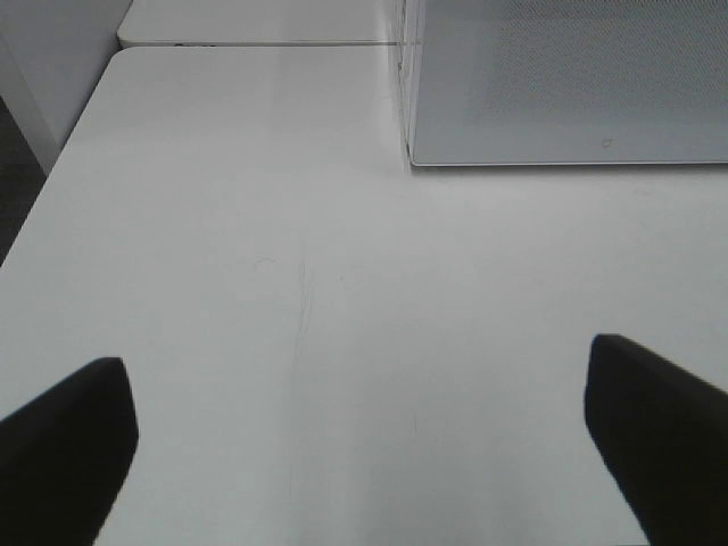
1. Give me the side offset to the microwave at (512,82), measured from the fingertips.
right by 129 millimeters
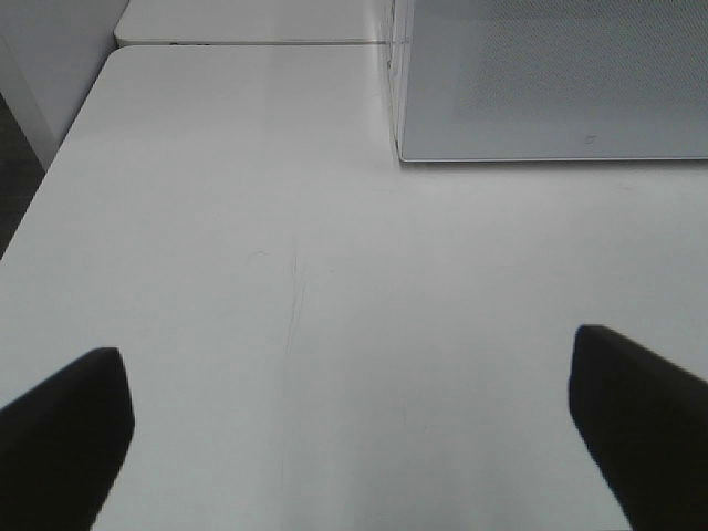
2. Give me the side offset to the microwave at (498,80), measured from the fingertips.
right by 128 millimeters
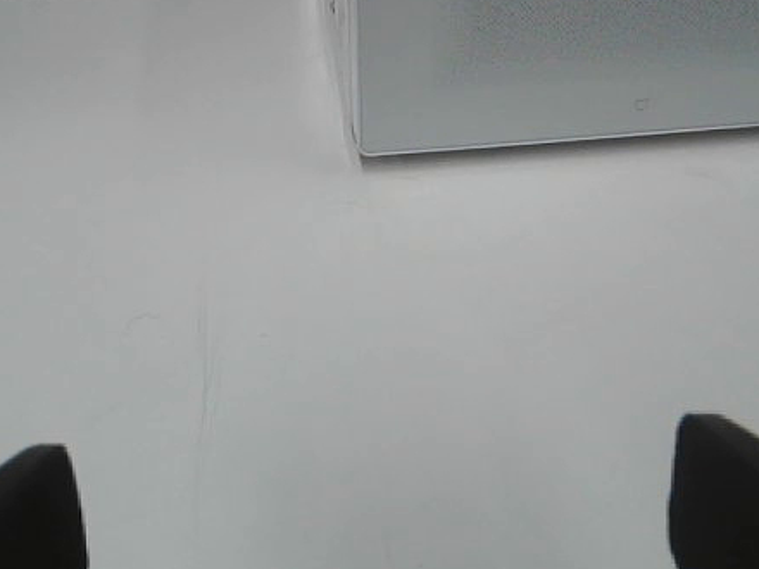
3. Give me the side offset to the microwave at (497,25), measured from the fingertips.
right by 72 millimeters
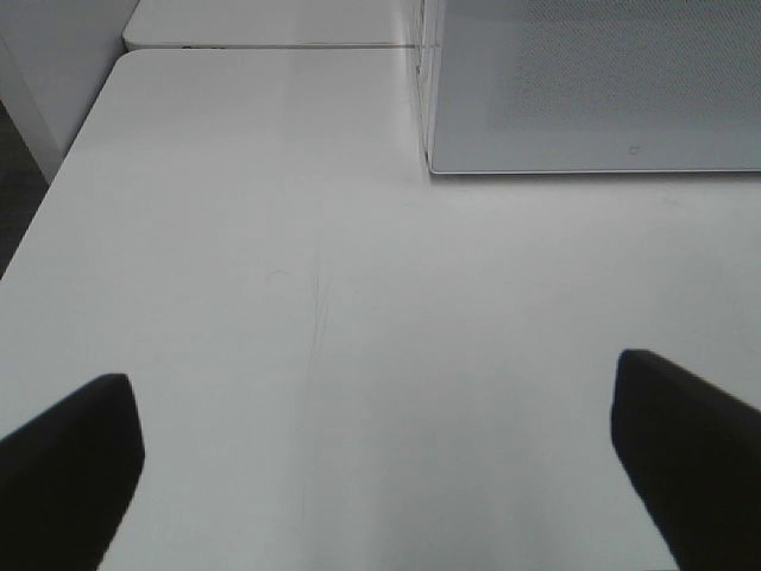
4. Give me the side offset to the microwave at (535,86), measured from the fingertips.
right by 129 millimeters
